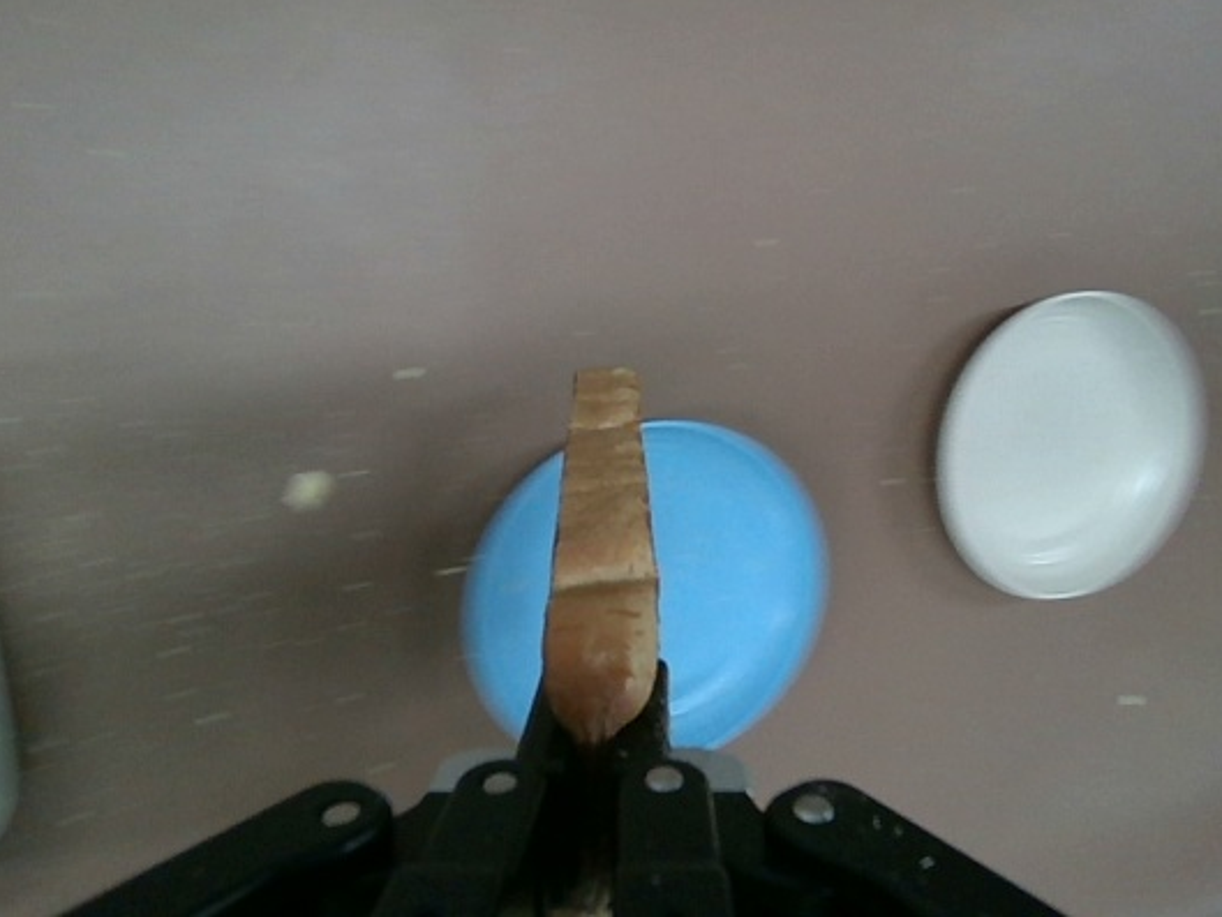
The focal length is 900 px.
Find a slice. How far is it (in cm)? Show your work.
Position in the image: (604, 571)
Edges: (554, 554), (654, 559)
Apparent size = sqrt((654 - 554)^2 + (559 - 554)^2) = 100 px
True size ≈ 1.7 cm
Depth = focal length * true size / apparent size = 900 * 1.7 / 100 = 15.3 cm
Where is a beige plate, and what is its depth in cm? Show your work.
Position in the image: (1066, 444)
Edges: (1070, 294), (1070, 597)
Apparent size = 597 - 294 = 303 px
True size ≈ 19.8 cm
Depth = focal length * true size / apparent size = 900 * 19.8 / 303 = 58.8 cm
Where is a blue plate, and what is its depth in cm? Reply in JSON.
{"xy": [744, 583], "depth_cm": 52.2}
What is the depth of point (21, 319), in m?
0.396
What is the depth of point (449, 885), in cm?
9.0
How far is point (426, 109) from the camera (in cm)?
43.9
